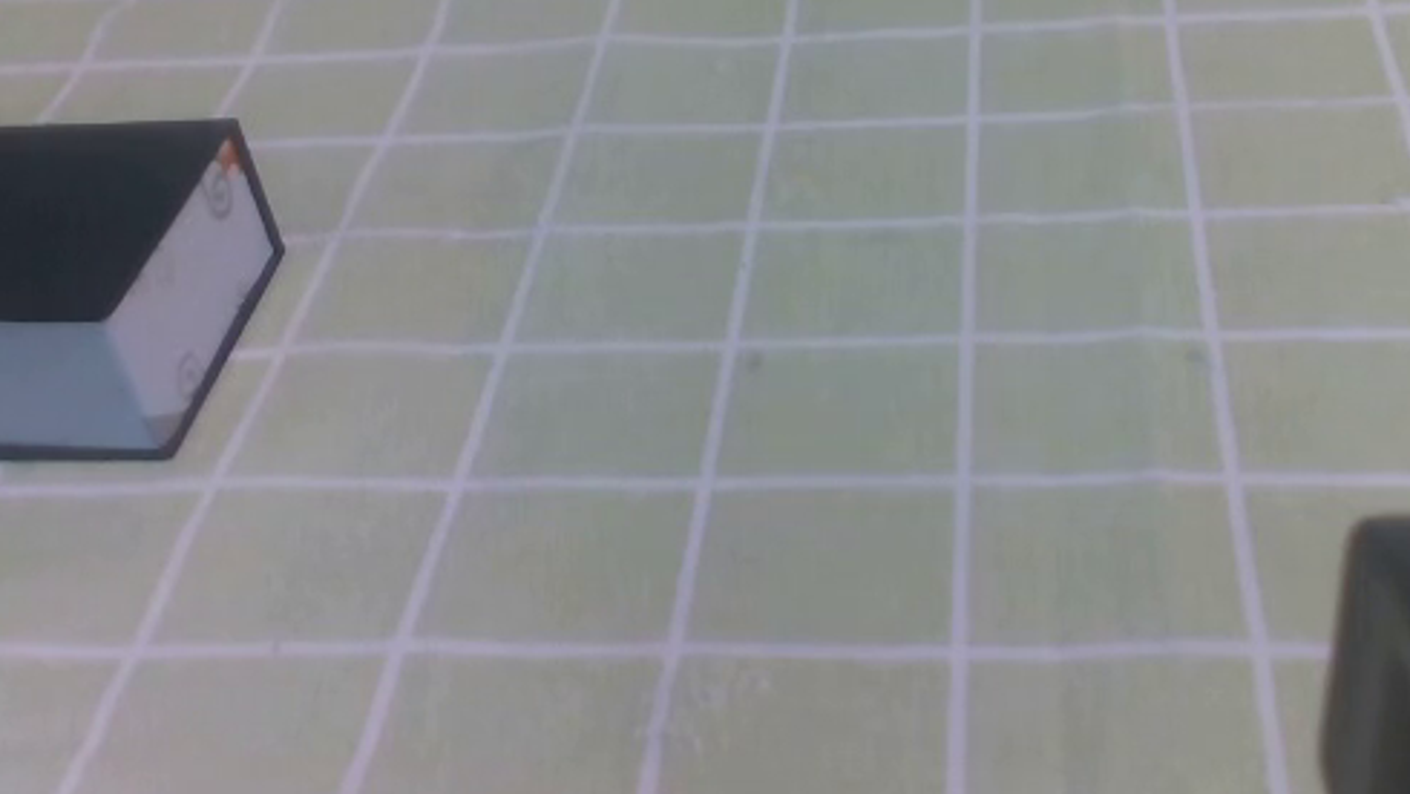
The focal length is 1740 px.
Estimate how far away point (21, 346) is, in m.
0.344
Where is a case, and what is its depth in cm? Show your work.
Location: (67, 222)
Edges: (89, 125), (89, 458)
Span in the image = 458 - 125 = 333 px
True span ~ 7.5 cm
Distance = focal length * true span / span in the image = 1740 * 7.5 / 333 = 39.2 cm
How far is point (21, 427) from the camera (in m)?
0.359
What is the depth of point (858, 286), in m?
0.380
